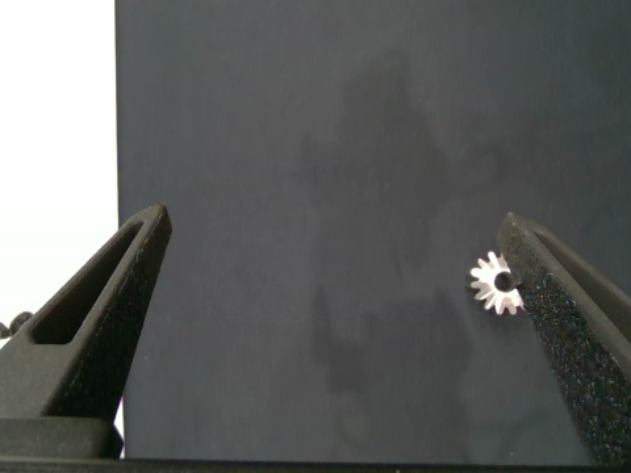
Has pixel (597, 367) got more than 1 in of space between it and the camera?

Yes.

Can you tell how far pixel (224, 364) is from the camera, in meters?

0.400

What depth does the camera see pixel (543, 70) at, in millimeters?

375

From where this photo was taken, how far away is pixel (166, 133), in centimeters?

44.2

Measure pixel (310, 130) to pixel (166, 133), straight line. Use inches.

6.1

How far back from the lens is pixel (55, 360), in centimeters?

7.0

